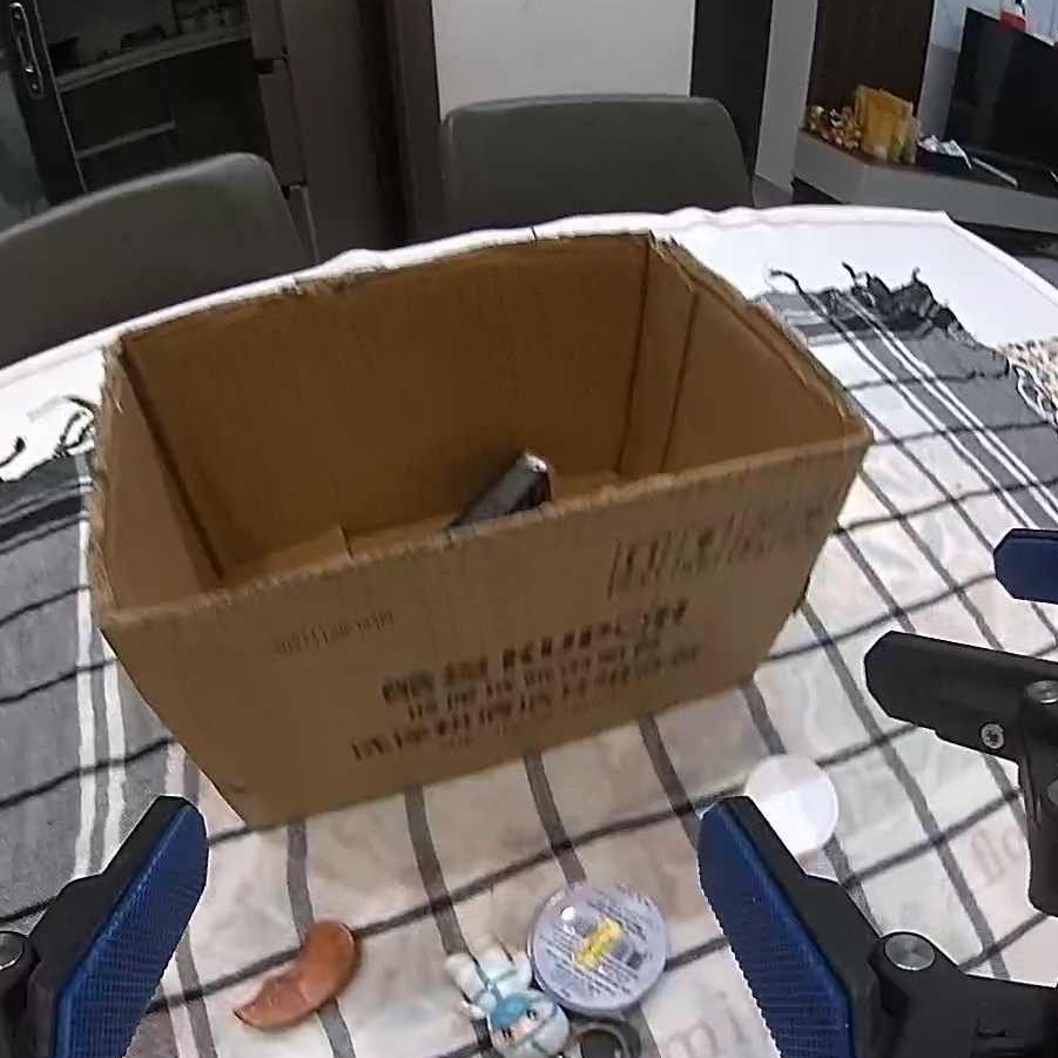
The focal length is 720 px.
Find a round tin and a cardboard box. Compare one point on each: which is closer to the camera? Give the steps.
Round tin: at (600, 942), depth ≈ 23.1 cm
Cardboard box: at (287, 453), depth ≈ 31.2 cm
Comparison: 23.1 < 31.2
Answer: round tin
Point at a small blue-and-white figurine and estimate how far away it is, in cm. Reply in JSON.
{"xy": [529, 1026], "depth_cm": 20.9}
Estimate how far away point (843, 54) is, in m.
1.800
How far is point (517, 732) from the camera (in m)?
0.270
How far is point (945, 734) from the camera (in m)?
0.108
